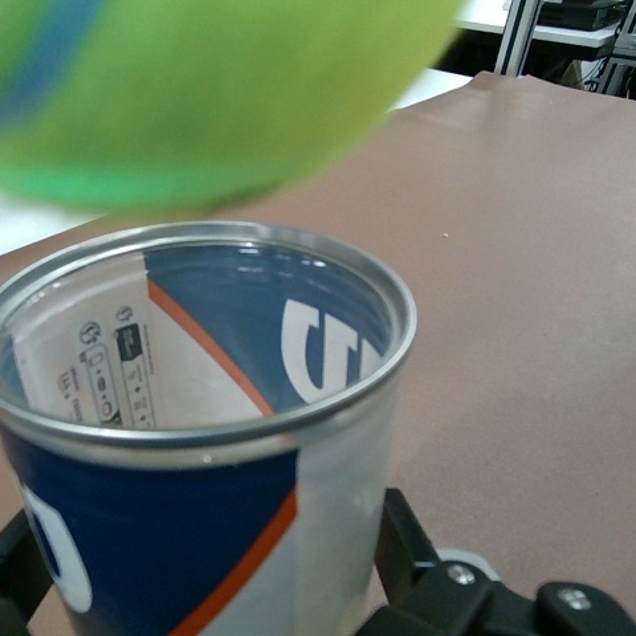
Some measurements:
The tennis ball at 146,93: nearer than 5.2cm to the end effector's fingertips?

No

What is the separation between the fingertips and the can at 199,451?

About 8.7cm straight-line.

